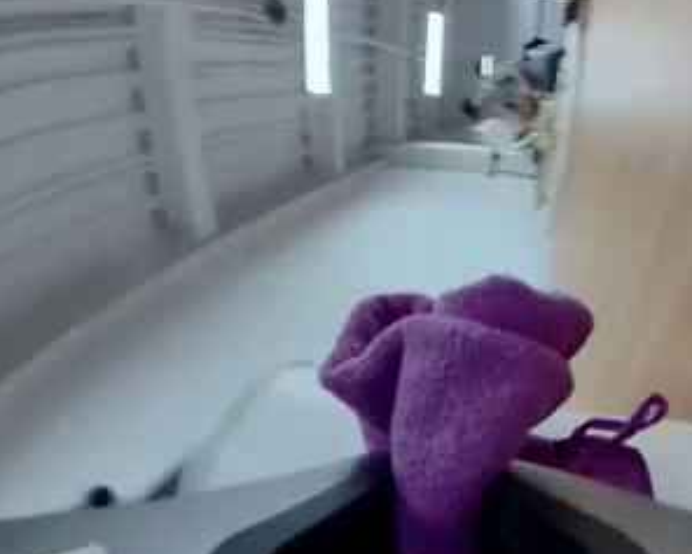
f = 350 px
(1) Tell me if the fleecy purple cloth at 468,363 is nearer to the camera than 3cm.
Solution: no
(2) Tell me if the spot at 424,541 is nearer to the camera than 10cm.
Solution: yes
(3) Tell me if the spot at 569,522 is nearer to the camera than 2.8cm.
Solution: no
